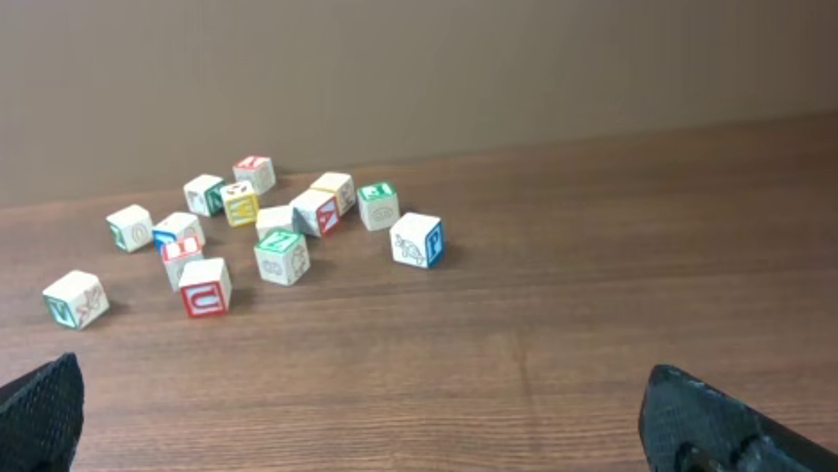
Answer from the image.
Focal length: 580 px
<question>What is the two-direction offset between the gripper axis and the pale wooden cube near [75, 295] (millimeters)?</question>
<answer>Move 217 mm left and 189 mm down.</answer>
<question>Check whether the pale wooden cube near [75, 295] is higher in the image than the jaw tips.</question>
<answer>Yes.</answer>
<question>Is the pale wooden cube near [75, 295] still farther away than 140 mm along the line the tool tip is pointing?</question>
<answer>yes</answer>
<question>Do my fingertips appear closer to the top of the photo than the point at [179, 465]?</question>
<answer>Yes.</answer>
